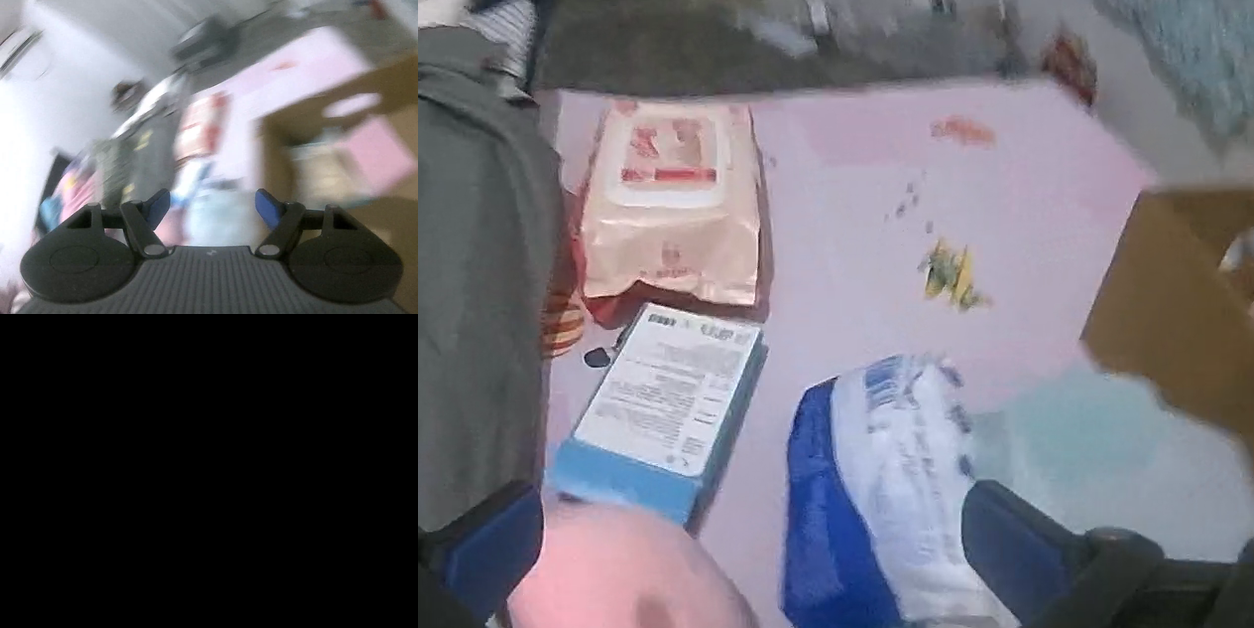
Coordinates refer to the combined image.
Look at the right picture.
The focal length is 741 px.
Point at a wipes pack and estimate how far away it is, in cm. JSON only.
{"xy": [672, 198], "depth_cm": 42.3}
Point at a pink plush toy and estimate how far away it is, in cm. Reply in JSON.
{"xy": [637, 615], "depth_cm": 22.6}
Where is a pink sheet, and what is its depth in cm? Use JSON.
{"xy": [994, 198], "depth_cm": 53.6}
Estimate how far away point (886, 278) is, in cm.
46.4
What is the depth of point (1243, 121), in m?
1.10
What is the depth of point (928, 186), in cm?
54.2
